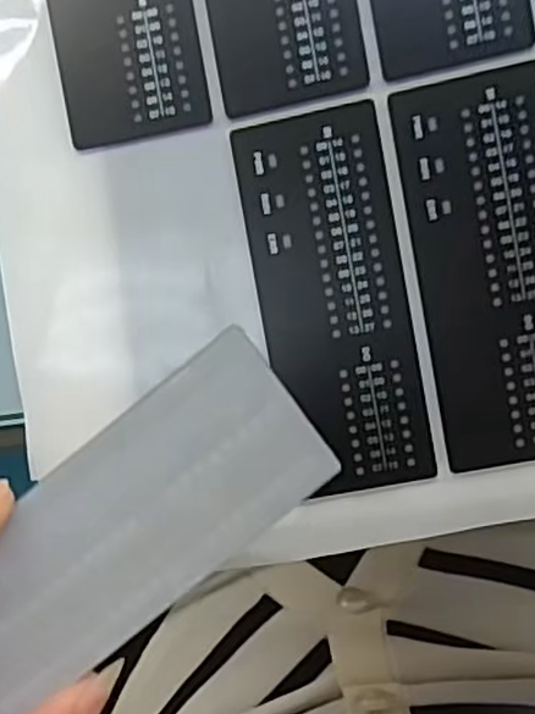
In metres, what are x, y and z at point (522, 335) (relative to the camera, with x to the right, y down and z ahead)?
(0.061, -0.003, 0.203)

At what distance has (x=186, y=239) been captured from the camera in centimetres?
20.5

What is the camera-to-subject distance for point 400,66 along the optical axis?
210 millimetres

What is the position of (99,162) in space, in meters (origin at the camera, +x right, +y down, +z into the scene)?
(-0.044, -0.048, 0.207)

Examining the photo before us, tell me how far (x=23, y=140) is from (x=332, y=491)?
118 millimetres

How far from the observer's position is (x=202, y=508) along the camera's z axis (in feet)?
0.492

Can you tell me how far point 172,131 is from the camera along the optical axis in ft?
0.686

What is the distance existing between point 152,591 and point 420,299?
0.100 metres

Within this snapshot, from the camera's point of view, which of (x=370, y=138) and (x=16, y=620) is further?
(x=370, y=138)

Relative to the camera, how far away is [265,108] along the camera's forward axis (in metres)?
0.209

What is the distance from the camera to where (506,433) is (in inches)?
7.90

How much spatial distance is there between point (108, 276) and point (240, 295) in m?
0.034

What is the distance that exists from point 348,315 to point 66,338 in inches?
2.82

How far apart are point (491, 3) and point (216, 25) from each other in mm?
66

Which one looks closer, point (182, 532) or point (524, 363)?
point (182, 532)

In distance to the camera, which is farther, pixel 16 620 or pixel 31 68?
pixel 31 68

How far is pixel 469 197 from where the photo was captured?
0.678ft

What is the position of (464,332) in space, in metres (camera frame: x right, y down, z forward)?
(0.047, -0.004, 0.203)

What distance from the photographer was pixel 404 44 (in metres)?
0.211

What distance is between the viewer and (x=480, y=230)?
0.676ft
